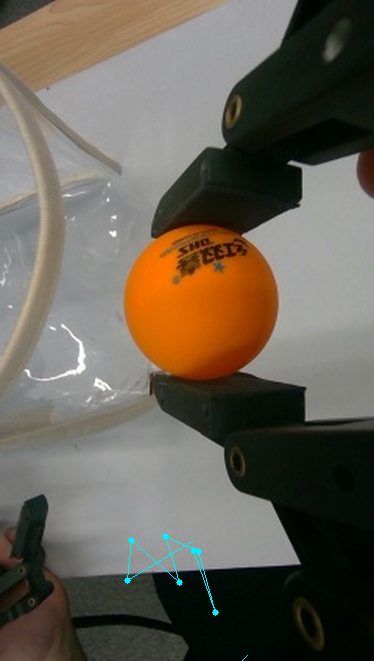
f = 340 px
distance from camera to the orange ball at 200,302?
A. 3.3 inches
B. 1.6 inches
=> A.
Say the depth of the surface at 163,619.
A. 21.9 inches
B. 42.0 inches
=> B.
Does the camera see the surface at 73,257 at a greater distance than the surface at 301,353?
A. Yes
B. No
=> A.
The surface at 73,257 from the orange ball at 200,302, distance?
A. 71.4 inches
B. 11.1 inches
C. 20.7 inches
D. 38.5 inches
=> B.
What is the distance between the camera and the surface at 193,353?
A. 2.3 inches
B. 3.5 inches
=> B.
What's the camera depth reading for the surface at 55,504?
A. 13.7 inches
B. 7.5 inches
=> A.
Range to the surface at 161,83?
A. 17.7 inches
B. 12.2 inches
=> B.
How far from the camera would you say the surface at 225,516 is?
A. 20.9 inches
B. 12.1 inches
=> B.
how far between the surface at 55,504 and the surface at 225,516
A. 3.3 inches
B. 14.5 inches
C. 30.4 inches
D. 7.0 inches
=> D.
